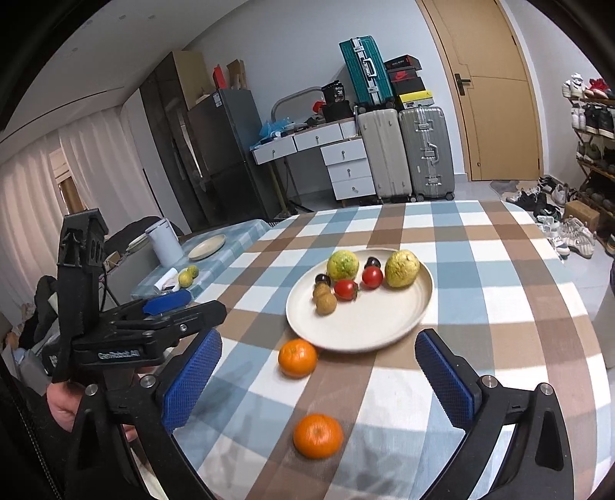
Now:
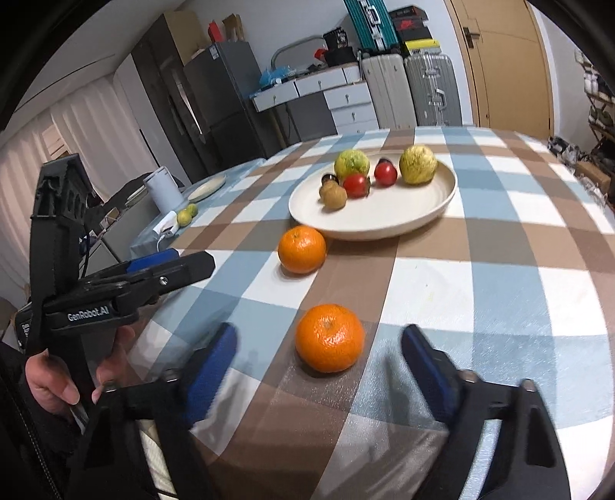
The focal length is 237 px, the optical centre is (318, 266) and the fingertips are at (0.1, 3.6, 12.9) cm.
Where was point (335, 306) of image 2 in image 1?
[322, 417]
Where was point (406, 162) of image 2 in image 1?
[391, 270]
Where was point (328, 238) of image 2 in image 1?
[318, 348]
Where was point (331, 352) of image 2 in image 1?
[319, 447]
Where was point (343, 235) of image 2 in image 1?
[331, 349]
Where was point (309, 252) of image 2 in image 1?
[303, 364]
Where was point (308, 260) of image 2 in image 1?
[302, 369]
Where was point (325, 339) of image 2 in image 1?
[315, 440]
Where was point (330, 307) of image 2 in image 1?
[318, 417]
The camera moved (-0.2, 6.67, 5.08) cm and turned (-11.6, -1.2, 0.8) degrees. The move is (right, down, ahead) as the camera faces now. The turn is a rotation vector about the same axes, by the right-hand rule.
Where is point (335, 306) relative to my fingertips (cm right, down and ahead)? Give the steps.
In image 1: (322, 417)
Lens distortion: too large to triangulate
Estimated depth ≈ 14.4 cm
Right of the camera = (x - centre x) · depth / focal length = (335 - 318) · 14.4 / 237 = 1.0 cm
Down from the camera = (y - centre y) · depth / focal length = (306 - 266) · 14.4 / 237 = 2.4 cm
Offset = (right, down, depth) - fingertips = (1.0, 2.4, 14.4) - (0.1, 3.6, 12.9) = (0.9, -1.2, 1.5) cm
Between the fingers? no
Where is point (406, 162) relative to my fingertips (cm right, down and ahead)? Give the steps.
In image 1: (391, 270)
Lens distortion: too large to triangulate
Estimated depth ≈ 25.1 cm
Right of the camera ≈ 10.6 cm
Down from the camera ≈ -12.4 cm
Offset = (right, down, depth) - fingertips = (10.6, -12.4, 25.1) - (0.1, 3.6, 12.9) = (10.5, -16.0, 12.2) cm
Between the fingers? no
